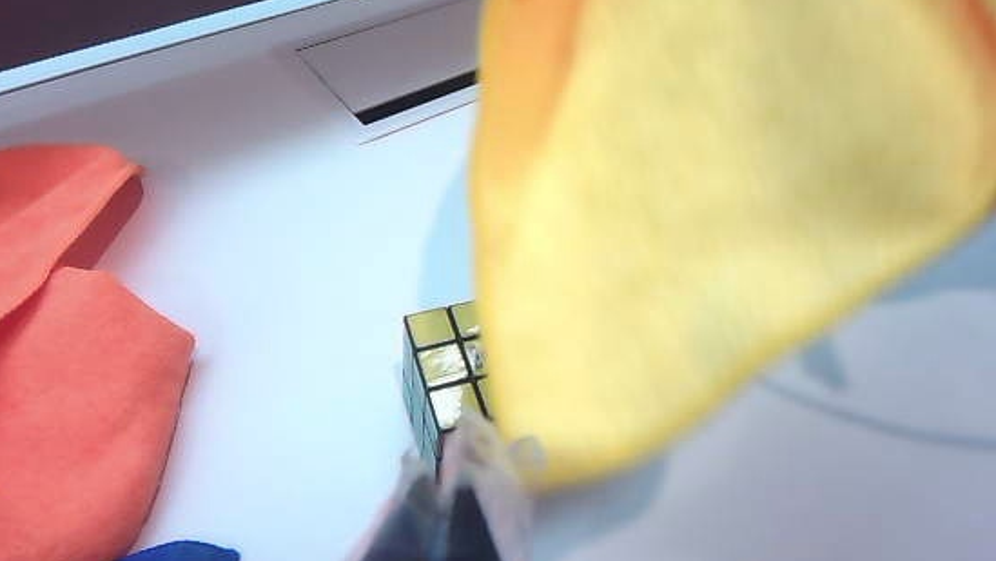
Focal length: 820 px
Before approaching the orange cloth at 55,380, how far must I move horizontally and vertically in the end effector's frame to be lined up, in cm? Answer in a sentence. The gripper should go 18.1 centimeters to the left and 15.4 centimeters down.
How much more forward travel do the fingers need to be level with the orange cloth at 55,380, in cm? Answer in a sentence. For the fingertips to be even with the orange cloth at 55,380, the arm must advance 18.9 centimeters.
